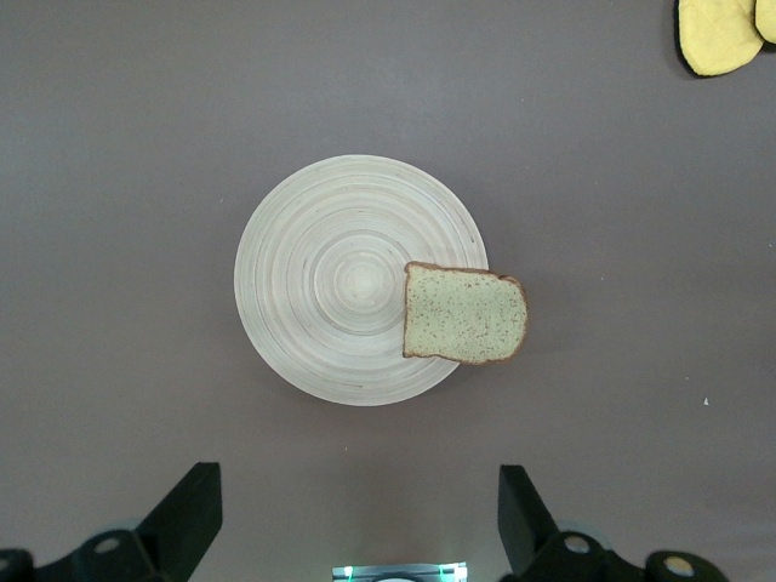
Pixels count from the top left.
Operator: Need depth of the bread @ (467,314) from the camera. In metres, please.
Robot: about 0.534 metres
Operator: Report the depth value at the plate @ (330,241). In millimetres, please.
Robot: about 561 millimetres
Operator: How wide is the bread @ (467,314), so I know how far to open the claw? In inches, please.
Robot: about 5.4 inches
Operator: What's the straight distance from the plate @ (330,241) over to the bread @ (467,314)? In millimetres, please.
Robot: about 182 millimetres
